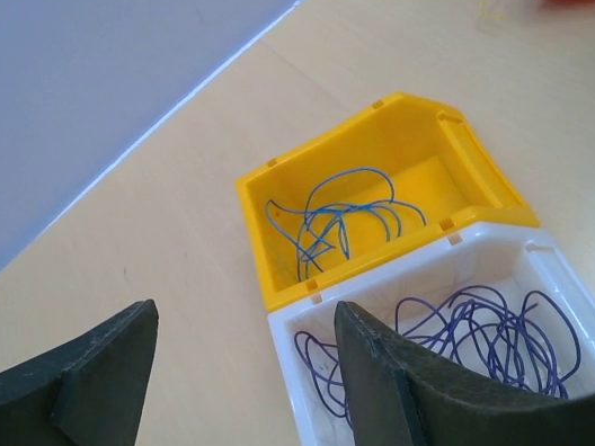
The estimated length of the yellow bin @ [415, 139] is 17.8 centimeters.
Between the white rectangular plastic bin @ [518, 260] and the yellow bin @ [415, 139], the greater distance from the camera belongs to the yellow bin.
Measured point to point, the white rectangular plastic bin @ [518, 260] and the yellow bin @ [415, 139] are 12.6 centimeters apart.
